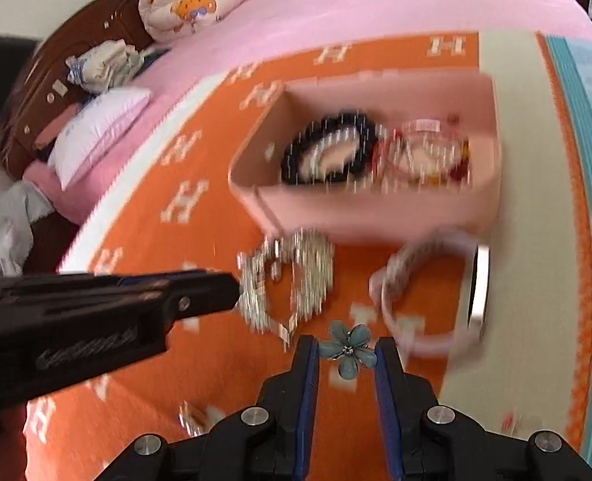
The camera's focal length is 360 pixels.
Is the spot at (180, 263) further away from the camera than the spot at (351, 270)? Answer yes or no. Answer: yes
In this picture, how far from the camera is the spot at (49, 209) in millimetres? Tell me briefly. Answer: Roughly 1167 mm.
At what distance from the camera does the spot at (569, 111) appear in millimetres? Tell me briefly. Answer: 218 mm, roughly.
